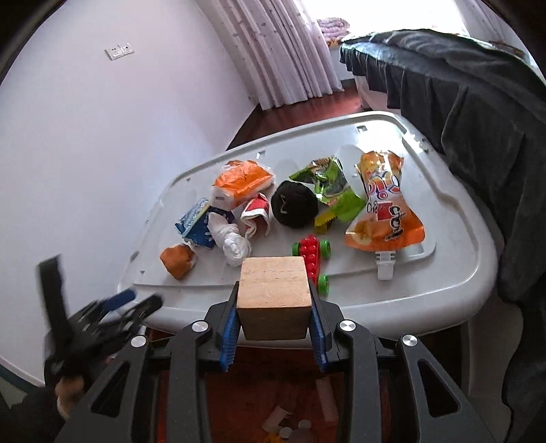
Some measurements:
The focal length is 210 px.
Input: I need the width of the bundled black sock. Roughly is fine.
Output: Something like 5 centimetres.
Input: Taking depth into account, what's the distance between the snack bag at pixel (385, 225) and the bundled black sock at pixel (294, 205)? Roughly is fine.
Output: approx 10 centimetres
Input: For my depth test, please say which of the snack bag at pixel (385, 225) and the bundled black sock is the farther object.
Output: The bundled black sock, I'd say.
